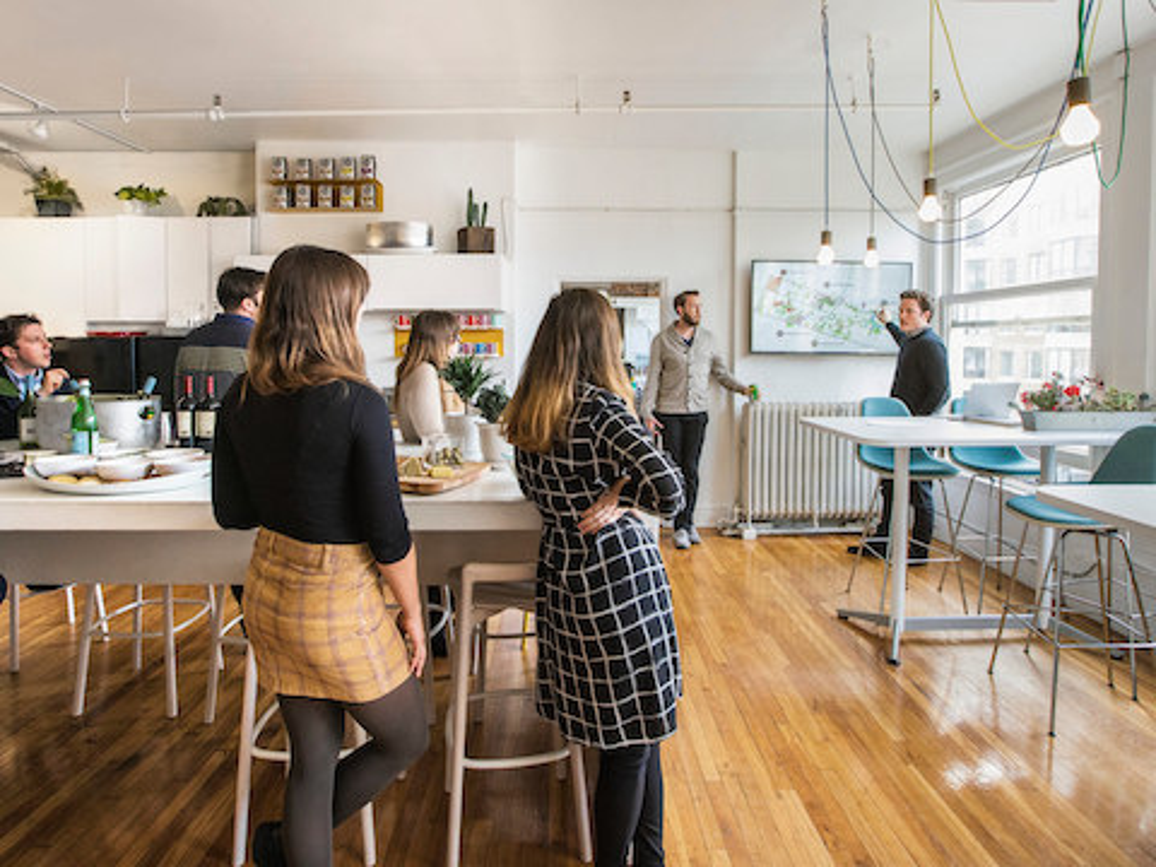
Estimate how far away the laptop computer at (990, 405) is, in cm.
398.6
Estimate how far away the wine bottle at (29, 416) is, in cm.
235.6
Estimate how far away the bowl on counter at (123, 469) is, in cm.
192.1
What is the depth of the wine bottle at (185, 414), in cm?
243.0
